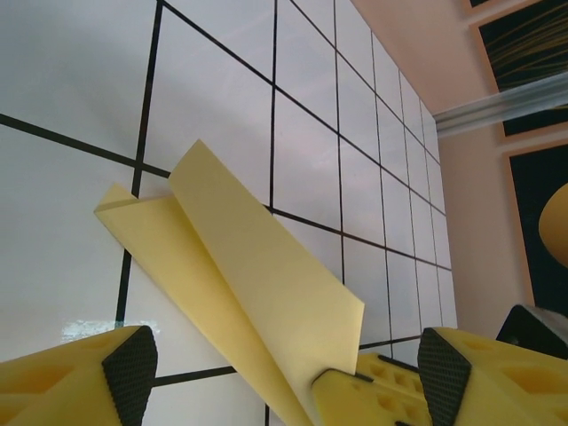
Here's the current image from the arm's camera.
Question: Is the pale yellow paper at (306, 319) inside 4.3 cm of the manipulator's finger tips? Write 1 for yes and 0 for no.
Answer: 0

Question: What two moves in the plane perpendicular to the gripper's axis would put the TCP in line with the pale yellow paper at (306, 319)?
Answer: 0.9 cm right, then 3.6 cm down

